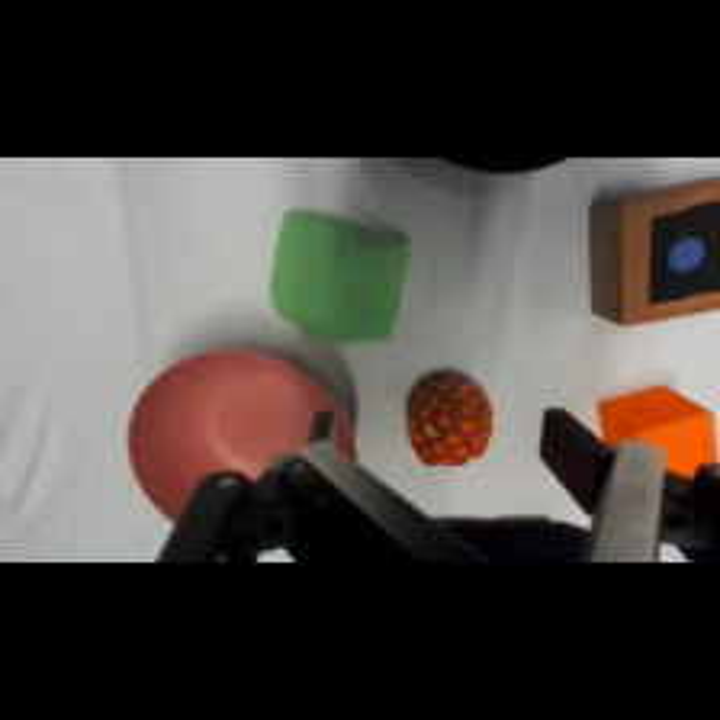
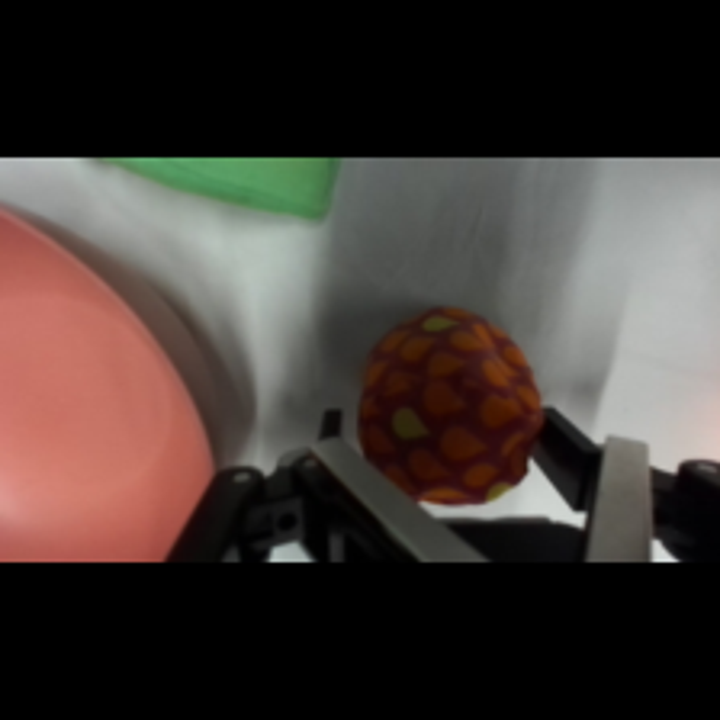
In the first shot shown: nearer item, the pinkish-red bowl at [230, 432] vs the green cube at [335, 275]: green cube
